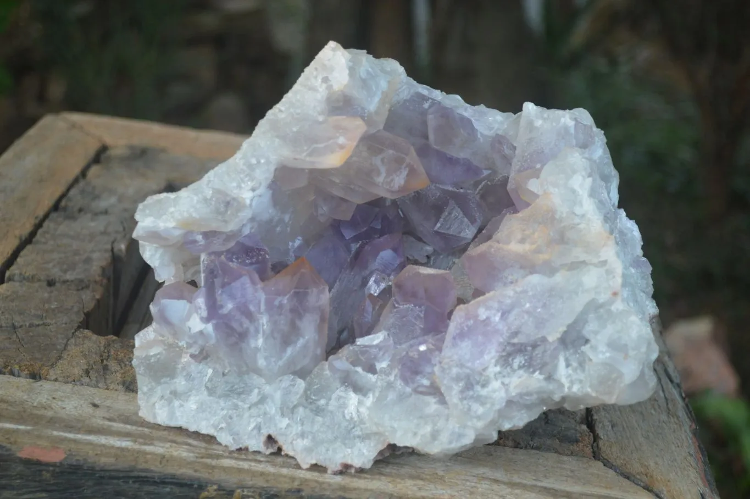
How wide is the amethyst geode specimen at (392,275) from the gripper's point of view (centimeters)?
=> 15.5
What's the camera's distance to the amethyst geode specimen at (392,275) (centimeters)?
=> 40.5
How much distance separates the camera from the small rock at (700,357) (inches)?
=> 28.9
